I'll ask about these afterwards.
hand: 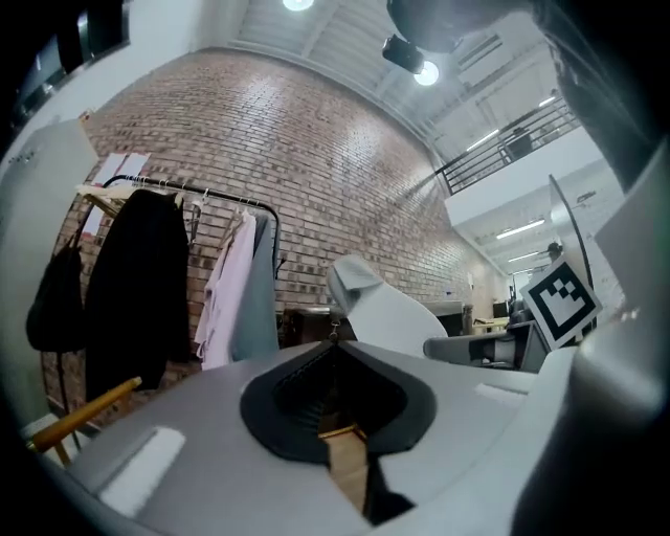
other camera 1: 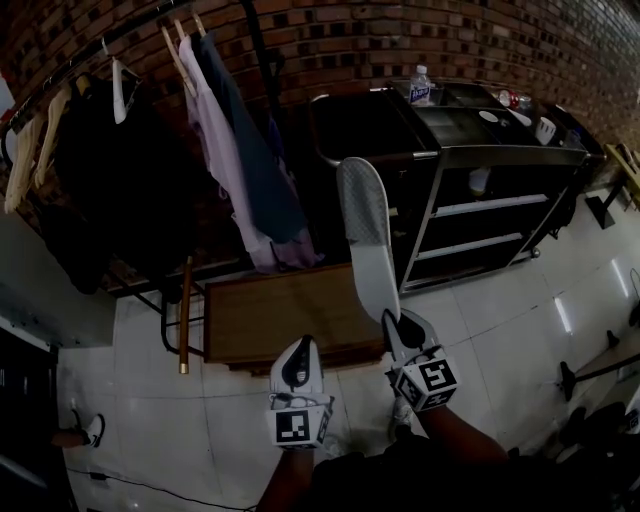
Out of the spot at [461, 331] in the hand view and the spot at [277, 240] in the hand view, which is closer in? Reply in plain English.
It's the spot at [277, 240] in the hand view.
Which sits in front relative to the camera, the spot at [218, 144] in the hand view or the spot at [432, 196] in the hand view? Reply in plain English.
the spot at [218, 144] in the hand view
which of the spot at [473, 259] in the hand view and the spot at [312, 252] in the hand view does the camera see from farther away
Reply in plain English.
The spot at [473, 259] in the hand view is further away.
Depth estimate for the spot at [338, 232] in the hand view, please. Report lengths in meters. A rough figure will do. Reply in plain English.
It's 1.16 meters away.
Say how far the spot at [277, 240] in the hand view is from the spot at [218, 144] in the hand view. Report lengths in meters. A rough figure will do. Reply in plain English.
approx 0.97 meters
